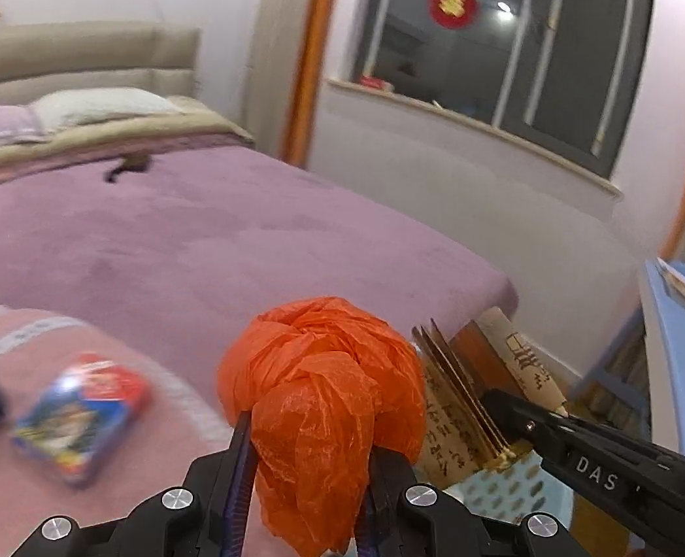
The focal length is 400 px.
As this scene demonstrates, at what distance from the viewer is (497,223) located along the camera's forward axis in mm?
1779

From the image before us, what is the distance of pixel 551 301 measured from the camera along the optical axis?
169.5cm

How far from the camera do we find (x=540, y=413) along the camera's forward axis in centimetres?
15.7

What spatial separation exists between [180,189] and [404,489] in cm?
122.0

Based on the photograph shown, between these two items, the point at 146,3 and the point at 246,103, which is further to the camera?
the point at 246,103

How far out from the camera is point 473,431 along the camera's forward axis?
0.588ft

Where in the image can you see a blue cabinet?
[674,308]

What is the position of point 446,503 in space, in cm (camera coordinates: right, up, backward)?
(2.1, -4.3, -6.8)

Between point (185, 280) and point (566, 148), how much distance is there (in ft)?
5.463

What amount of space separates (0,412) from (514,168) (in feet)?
6.189

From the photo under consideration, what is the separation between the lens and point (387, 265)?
3.232ft

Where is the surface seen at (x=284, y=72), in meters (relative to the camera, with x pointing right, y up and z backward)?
(-0.314, 1.229, -2.146)

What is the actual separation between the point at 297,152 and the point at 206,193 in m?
1.278

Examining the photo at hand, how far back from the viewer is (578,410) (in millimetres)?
1548

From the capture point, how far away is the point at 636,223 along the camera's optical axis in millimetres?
1364

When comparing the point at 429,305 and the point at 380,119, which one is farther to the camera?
the point at 380,119

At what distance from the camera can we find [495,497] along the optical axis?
0.372 m

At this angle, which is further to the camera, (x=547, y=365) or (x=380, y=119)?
(x=380, y=119)

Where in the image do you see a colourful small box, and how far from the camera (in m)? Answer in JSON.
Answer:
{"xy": [83, 420], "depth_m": 0.191}

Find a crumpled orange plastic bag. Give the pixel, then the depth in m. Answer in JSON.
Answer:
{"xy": [325, 400], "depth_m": 0.083}
